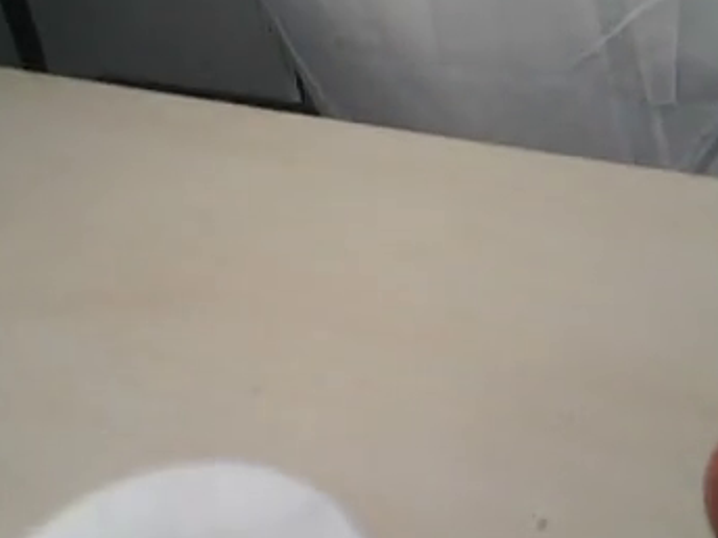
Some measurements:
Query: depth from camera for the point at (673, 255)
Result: 0.499 metres
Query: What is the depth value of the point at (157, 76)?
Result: 1.255 metres
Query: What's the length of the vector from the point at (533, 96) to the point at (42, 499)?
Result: 0.397 metres
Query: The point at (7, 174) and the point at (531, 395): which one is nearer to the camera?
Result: The point at (531, 395)
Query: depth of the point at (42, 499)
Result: 0.425 metres
